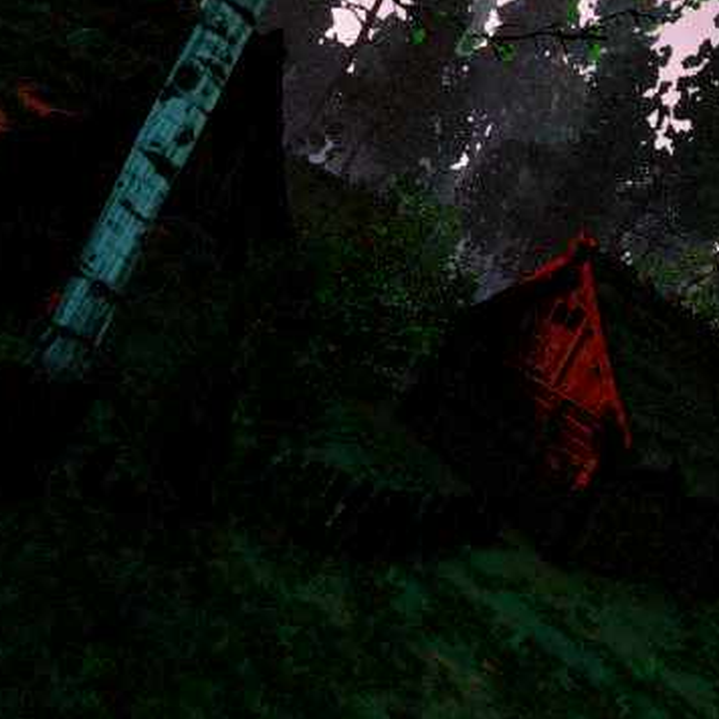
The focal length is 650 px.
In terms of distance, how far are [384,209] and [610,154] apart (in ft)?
120

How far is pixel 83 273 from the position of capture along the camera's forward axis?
22.0 ft

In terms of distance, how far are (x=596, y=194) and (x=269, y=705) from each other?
67.3m

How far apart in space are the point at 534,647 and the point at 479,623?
45.4 inches

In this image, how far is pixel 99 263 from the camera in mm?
6696

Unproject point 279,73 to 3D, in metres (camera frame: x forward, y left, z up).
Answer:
(14.49, 1.84, 6.70)

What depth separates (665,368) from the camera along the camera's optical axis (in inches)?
738

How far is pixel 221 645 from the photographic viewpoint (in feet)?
20.4

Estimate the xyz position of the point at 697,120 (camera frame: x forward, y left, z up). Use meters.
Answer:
(58.83, -32.20, 22.98)

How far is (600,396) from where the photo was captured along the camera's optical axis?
680 inches

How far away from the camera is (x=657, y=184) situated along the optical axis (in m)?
57.4

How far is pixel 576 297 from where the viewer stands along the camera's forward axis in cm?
1889

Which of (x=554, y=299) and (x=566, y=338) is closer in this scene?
(x=566, y=338)

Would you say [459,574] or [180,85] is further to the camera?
[459,574]

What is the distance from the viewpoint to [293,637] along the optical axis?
23.3ft

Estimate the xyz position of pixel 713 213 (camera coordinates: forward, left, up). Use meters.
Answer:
(59.56, -33.71, 14.17)

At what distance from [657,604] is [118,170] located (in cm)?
1693

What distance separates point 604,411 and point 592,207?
52722 millimetres

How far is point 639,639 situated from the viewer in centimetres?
1436

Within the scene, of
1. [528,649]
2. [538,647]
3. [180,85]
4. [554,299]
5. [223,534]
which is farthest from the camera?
[554,299]

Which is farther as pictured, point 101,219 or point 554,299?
point 554,299

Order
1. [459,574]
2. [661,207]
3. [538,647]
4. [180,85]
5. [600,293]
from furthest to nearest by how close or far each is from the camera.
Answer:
[661,207] → [600,293] → [459,574] → [538,647] → [180,85]

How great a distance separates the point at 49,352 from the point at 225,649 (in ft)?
11.2
